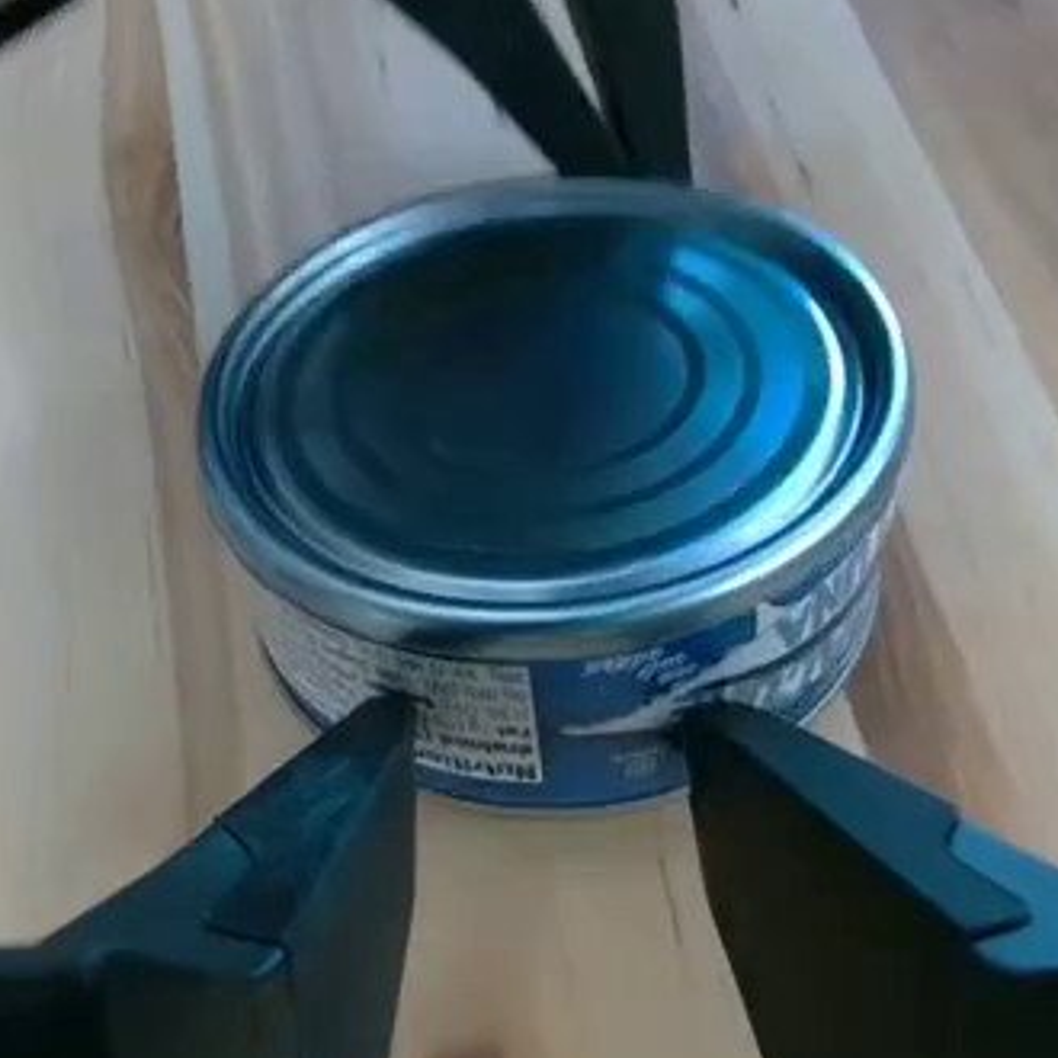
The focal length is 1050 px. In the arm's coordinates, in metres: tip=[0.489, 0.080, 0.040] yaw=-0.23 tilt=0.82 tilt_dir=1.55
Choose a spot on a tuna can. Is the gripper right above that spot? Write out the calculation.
Tuna can: pixel (562, 402)
Going straight down, the gripper lands at: (575, 732)
Error right in the image ≈ 0.001 m
Error up in the image ≈ 0.037 m
Image right, in the arm's axes = (cos(yaw), sin(yaw)) = (cos(-0.23), sin(-0.23)) = (0.974, -0.228)
Image up, in the arm's axes = (-sin(yaw), cos(yaw)) = (0.228, 0.974)
Move = error right * image right + error up * image up = 0.001 * (0.974, -0.228) + 0.037 * (0.228, 0.974) = (0.009, 0.036) m
Target = tip + move = (0.489, 0.080) + (0.009, 0.036) = (0.498, 0.116) m
Distance to move = sqrt(0.009^2 + 0.036^2) = 0.037 m
Lined up (within 0.02 m)? 0.037 >= 0.02, so no
